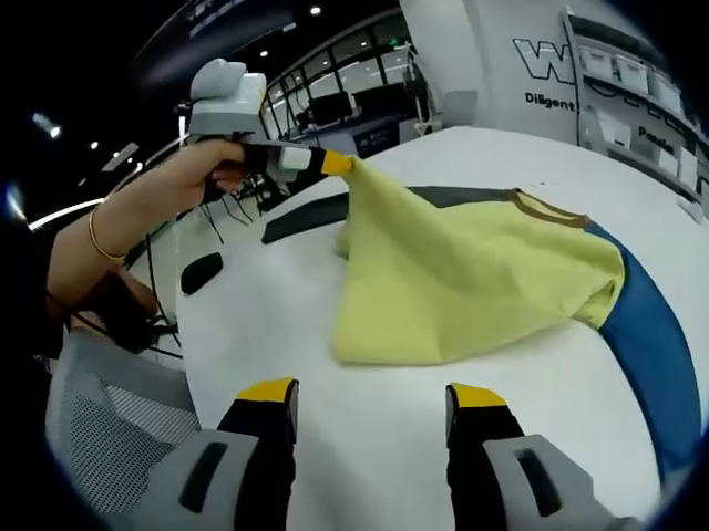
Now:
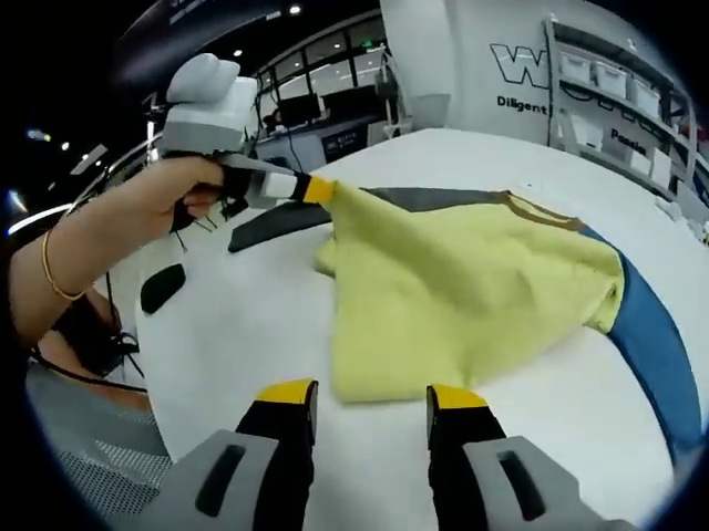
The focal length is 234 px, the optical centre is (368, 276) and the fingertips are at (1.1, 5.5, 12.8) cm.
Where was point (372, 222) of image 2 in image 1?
[384, 203]
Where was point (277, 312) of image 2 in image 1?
[298, 291]
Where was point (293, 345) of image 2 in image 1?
[307, 318]
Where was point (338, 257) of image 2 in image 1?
[350, 235]
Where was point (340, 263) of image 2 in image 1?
[352, 242]
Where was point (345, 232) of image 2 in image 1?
[359, 211]
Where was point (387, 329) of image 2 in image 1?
[386, 306]
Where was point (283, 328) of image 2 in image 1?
[301, 304]
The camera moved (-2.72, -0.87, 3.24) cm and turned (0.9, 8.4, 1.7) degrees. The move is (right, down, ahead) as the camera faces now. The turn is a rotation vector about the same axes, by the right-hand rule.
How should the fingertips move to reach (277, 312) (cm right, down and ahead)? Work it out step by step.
Same point in image 1: (298, 291)
Lens distortion: too large to triangulate
Depth: about 20.1 cm
Right of the camera: about -8.3 cm
Down from the camera: about 3.3 cm
From the fingertips = (right, down, depth) - fingertips = (-8.3, 3.3, 20.1) - (1.1, 5.5, 12.8) = (-9.4, -2.2, 7.3) cm
Between the fingers? no
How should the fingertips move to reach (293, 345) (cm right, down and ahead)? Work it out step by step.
Same point in image 1: (307, 318)
Lens distortion: too large to triangulate
Depth: about 17.2 cm
Right of the camera: about -5.9 cm
Down from the camera: about 5.4 cm
From the fingertips = (right, down, depth) - fingertips = (-5.9, 5.4, 17.2) - (1.1, 5.5, 12.8) = (-7.0, -0.1, 4.4) cm
Between the fingers? no
